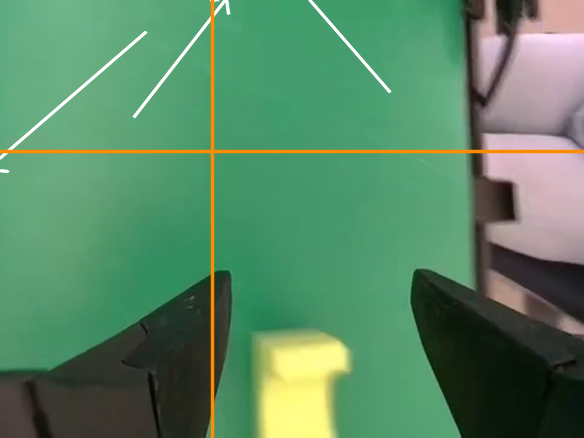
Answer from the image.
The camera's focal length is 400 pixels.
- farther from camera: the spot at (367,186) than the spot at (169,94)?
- Yes
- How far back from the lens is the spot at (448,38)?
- ~23.9 centimetres
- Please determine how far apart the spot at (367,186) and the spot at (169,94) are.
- ~10.7 centimetres
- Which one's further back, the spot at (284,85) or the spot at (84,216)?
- The spot at (284,85)
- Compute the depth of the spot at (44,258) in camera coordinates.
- ~14.8 centimetres
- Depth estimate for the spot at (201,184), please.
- ~17.5 centimetres
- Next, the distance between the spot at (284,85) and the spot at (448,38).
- ~11.6 centimetres
